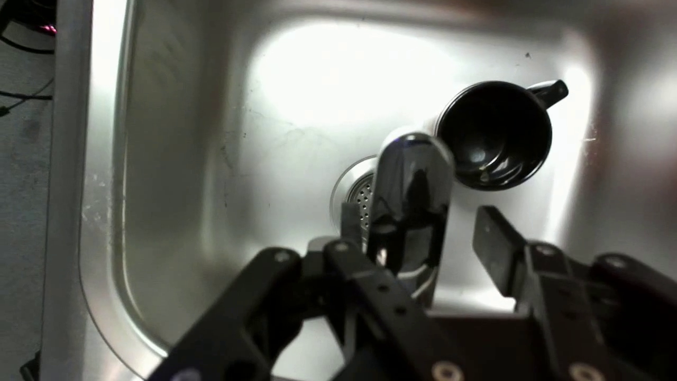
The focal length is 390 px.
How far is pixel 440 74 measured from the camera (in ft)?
1.319

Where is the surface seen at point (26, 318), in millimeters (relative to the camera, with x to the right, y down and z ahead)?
(-1003, 403, 1236)

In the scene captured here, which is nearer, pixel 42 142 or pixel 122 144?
pixel 122 144

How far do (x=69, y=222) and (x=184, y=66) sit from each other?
16.1 centimetres

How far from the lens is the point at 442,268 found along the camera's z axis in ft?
1.403

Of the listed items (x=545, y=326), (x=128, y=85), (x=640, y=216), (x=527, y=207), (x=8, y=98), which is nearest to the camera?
(x=545, y=326)

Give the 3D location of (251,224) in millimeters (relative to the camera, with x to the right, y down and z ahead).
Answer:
(-100, 36, 429)

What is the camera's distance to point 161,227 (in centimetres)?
34.2

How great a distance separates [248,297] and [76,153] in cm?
25.7

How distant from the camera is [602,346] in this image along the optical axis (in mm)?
76

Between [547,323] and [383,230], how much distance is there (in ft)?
0.329

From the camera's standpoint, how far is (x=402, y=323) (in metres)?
0.084

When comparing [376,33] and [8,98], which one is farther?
[8,98]

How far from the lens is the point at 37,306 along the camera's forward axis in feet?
4.033

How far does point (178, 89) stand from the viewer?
34.5cm

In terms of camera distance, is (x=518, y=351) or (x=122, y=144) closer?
(x=518, y=351)

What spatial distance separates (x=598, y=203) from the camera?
1.287ft

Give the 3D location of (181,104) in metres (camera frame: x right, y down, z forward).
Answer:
(-0.146, -0.080, 0.355)

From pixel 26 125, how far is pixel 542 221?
1400mm

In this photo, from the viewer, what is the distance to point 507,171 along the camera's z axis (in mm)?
358

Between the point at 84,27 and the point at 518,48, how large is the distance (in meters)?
0.380

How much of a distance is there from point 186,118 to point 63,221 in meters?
0.135

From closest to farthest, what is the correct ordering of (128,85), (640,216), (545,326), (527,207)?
(545,326) < (128,85) < (640,216) < (527,207)
